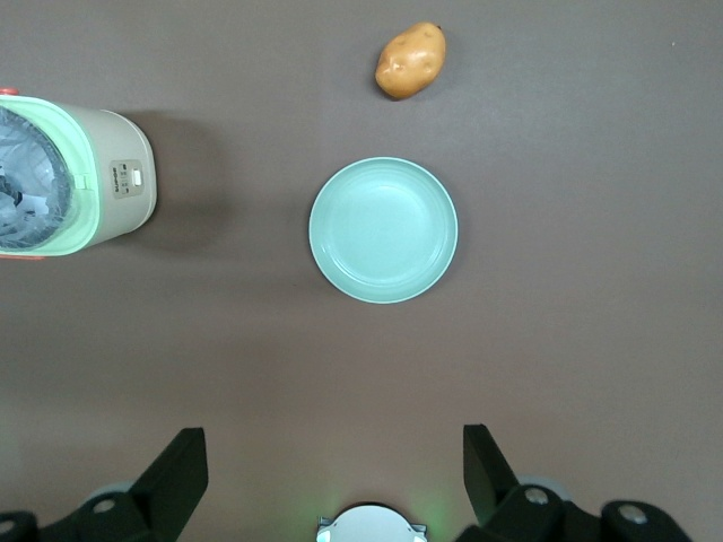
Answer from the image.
Find out if the cooker seen at 107,147 is farther than 31 in from the camera
(yes/no)
no
Measure the straight-line distance from the point at 706,318 to the point at 339,352. Use inches. Round it. Answer in a sentence.
The vector from the point at 706,318 to the point at 339,352 has a length of 21 in.
What's the as-the-crow-flies distance from the cooker seen at 107,147 to the point at 684,33, in inches? Round it. Answer in a sentence.
In the real scene, the cooker seen at 107,147 and the point at 684,33 are separated by 27 in, point to point.
please estimate depth for the point at 706,318
Use inches. Round it. Answer in a sentence.
The estimated depth of the point at 706,318 from the camera is 24 in.
